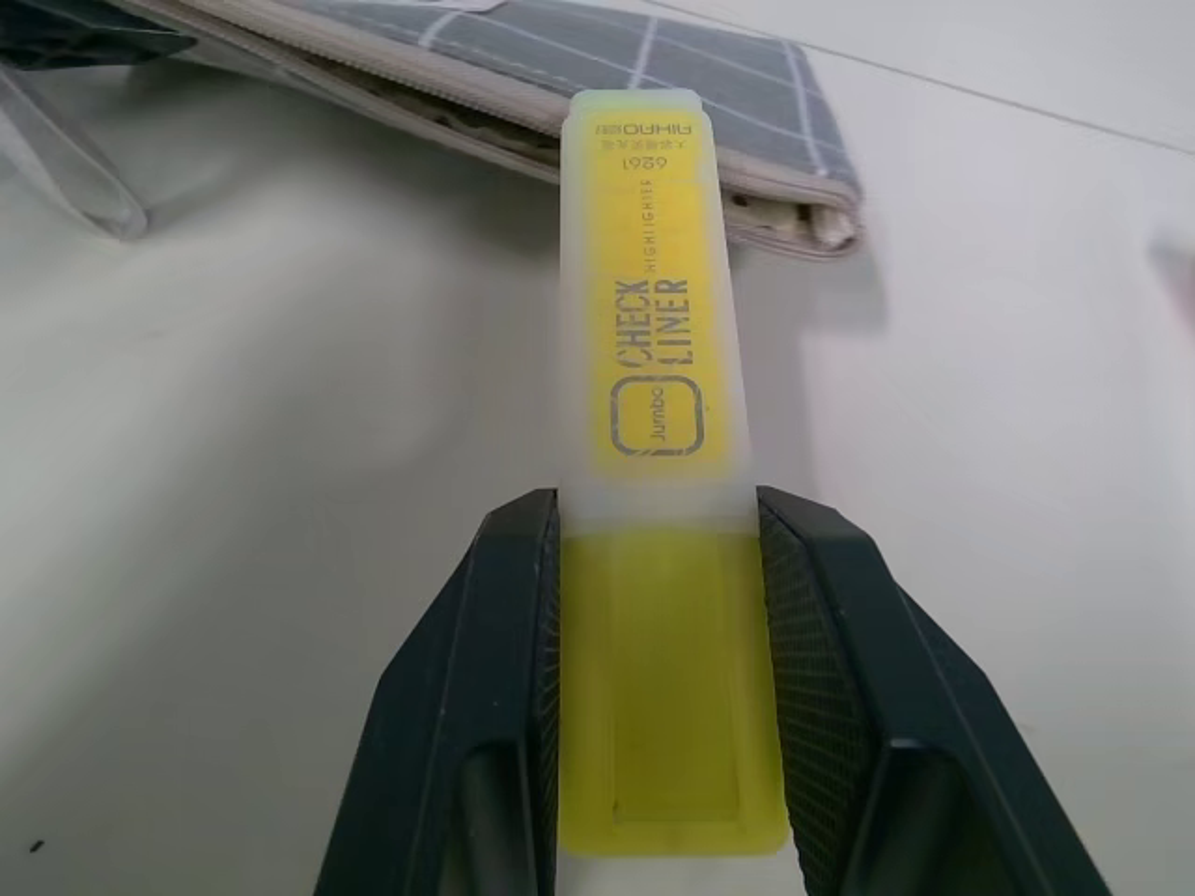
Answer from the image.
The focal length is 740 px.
1. Ignore everything else; how wide is the yellow highlighter at (654,355)?
22 mm
2. Please report the distance between the lens and the yellow highlighter at (654,355).
97 mm
